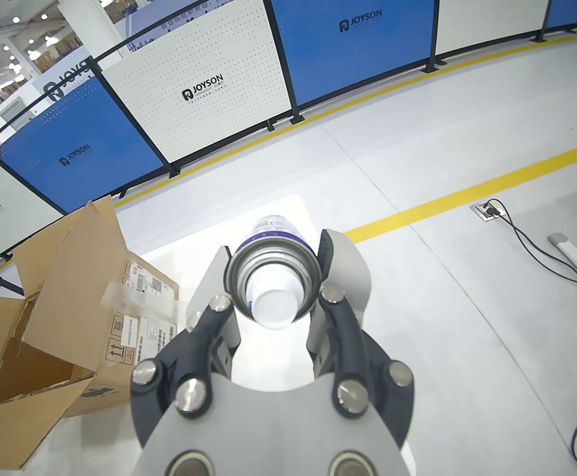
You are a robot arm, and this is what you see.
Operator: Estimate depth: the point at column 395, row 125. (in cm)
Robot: Somewhere near 168.7 cm.
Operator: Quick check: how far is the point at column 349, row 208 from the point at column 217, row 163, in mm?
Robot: Around 1452 mm.
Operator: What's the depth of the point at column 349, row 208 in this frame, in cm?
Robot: 130.0 cm or so.
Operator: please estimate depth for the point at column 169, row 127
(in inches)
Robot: It's 80.7 in away.
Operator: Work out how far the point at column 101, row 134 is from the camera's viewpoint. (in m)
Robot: It's roughly 1.929 m from the lens.
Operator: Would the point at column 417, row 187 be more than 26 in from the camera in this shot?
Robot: Yes
